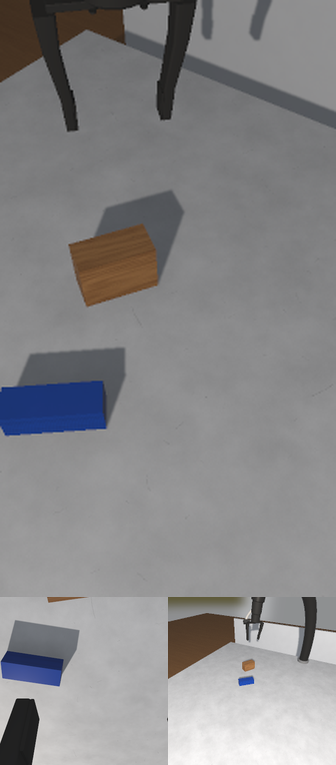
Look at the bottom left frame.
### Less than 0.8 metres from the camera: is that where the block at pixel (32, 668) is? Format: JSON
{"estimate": true}

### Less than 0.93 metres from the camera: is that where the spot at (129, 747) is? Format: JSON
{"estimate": true}

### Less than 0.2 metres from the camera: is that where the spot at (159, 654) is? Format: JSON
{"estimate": false}

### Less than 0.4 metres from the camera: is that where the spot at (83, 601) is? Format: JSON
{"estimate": true}

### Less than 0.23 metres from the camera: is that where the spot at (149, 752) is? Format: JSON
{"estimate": false}

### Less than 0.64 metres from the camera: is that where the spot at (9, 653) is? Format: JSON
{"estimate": true}

